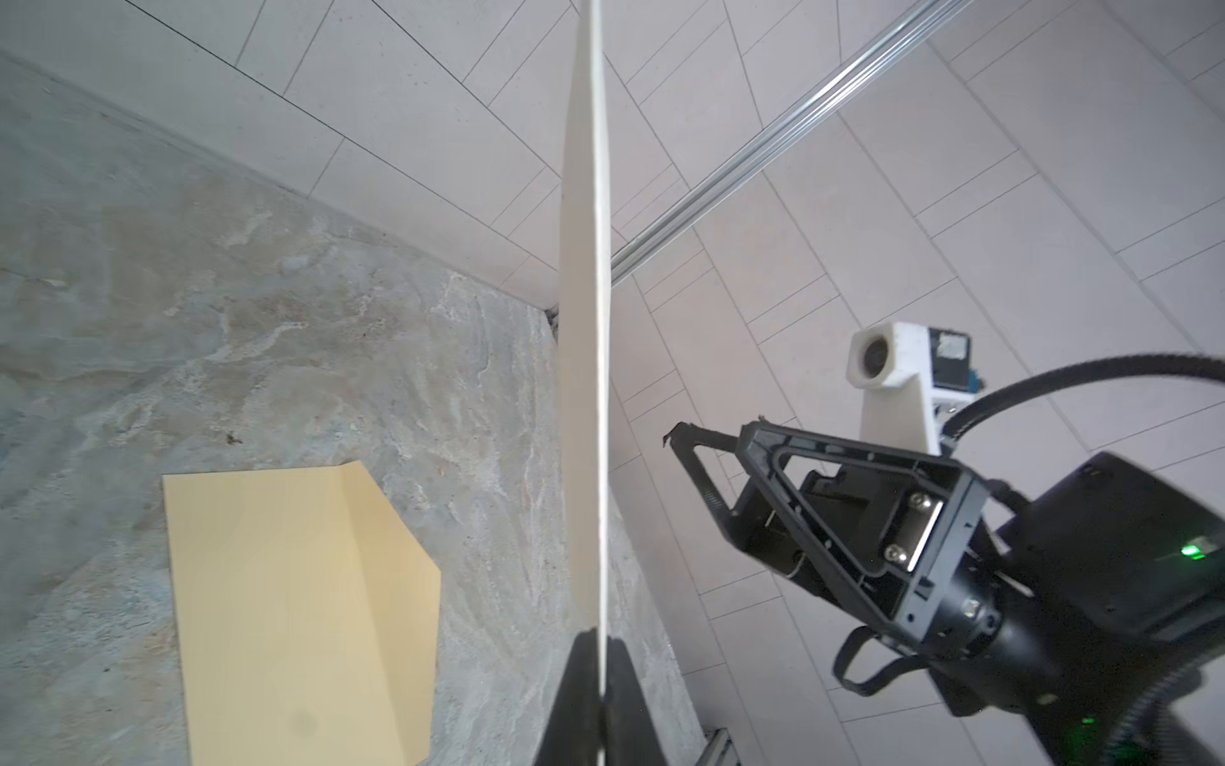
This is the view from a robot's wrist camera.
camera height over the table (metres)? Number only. 0.345
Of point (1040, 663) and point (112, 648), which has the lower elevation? point (112, 648)
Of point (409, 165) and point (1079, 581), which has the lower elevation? point (409, 165)
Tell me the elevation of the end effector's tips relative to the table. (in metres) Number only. 0.279
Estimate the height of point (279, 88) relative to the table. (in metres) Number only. 0.077
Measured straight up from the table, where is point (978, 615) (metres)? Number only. 0.355
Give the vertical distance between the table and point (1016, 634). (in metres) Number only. 0.365
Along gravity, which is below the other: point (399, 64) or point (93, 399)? point (93, 399)
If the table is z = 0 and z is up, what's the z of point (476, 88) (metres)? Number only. 0.199
